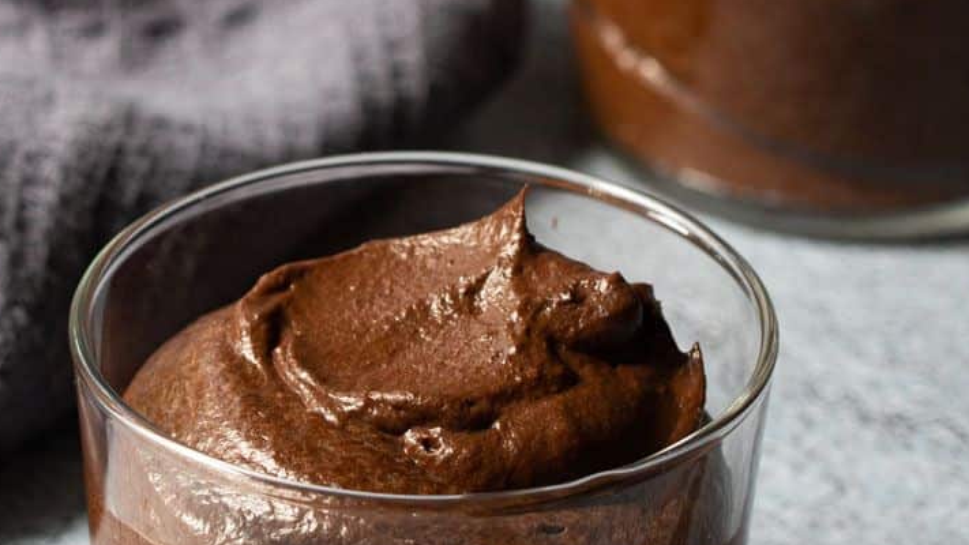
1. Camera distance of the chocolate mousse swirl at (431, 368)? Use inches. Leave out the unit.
21.7
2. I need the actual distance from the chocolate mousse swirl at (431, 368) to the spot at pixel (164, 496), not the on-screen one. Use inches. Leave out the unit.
1.4
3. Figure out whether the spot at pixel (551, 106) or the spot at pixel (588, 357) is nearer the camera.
spot at pixel (588, 357)
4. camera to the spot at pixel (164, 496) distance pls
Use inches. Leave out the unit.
21.3
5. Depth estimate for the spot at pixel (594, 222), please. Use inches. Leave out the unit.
23.3
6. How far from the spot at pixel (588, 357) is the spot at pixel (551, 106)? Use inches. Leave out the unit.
6.7
